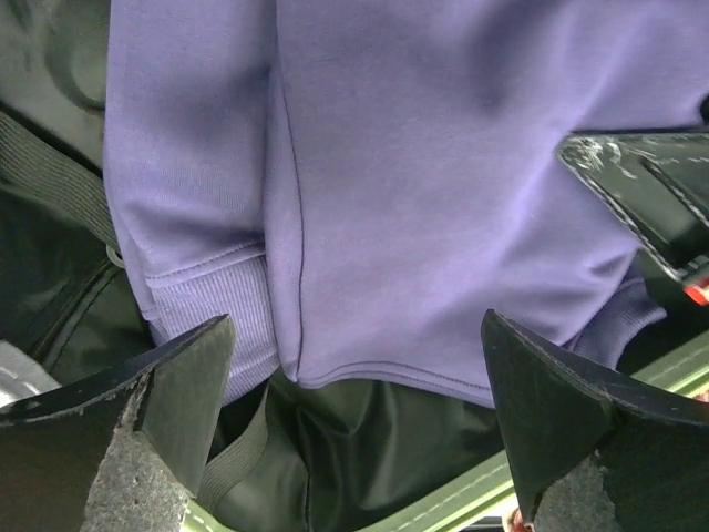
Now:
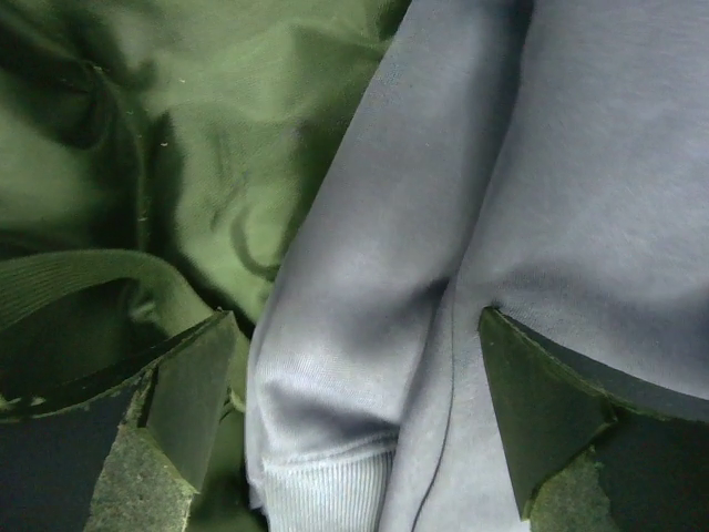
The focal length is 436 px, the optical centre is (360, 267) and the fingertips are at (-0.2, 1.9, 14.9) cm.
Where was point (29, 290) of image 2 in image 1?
out of view
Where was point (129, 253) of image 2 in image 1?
out of view
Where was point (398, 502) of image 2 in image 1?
[280, 287]
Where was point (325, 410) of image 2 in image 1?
[193, 223]
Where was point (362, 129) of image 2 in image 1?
out of view
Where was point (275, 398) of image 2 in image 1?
[141, 216]
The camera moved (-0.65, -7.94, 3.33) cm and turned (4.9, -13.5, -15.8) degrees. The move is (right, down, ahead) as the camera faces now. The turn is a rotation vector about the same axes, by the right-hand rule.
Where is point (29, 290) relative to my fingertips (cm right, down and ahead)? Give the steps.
Match in image 1: out of view, so can't triangulate
Depth by eye ~ 13.7 cm
Right of the camera ~ -10.6 cm
Down from the camera ~ 0.7 cm
Offset = (right, down, depth) - fingertips = (-10.6, 0.7, 13.7) - (-0.2, 1.9, 14.9) = (-10.4, -1.2, -1.2) cm
Between the fingers? no
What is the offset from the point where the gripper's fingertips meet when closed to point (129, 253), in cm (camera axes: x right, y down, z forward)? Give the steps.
Match in image 1: out of view, so can't triangulate
Depth by eye ~ 16.3 cm
Right of the camera = (x - centre x) * depth / focal length = (129 - 360) * 16.3 / 436 = -8.6 cm
Down from the camera = (y - centre y) * depth / focal length = (253 - 267) * 16.3 / 436 = -0.5 cm
Offset = (right, down, depth) - fingertips = (-8.6, -0.5, 16.3) - (-0.2, 1.9, 14.9) = (-8.4, -2.4, 1.4) cm
Between the fingers? no
